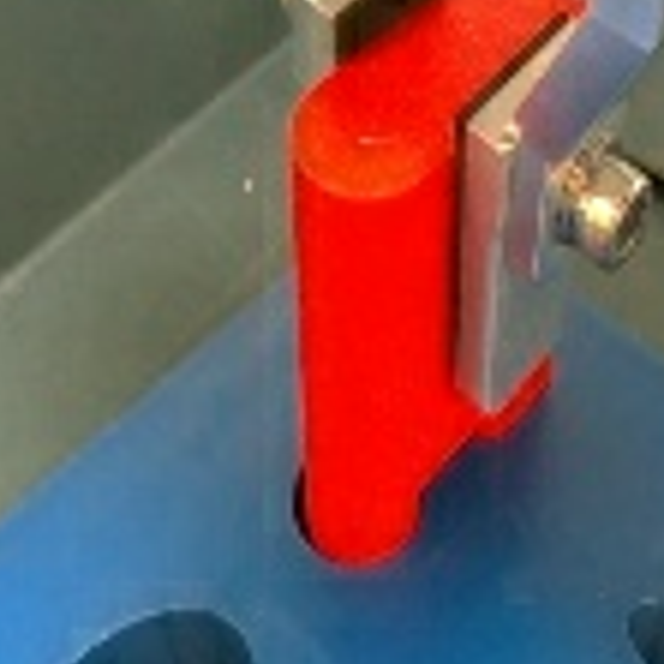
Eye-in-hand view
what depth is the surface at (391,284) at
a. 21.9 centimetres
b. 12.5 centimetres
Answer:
b
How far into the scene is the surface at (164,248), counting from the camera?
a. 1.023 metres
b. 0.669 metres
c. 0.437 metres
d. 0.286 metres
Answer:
d
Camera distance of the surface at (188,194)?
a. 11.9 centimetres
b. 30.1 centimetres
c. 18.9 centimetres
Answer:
b
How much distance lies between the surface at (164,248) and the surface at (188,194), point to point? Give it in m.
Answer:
0.021 metres
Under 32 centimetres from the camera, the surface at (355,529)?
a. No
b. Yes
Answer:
b
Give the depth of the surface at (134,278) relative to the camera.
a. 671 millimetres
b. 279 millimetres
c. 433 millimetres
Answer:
b
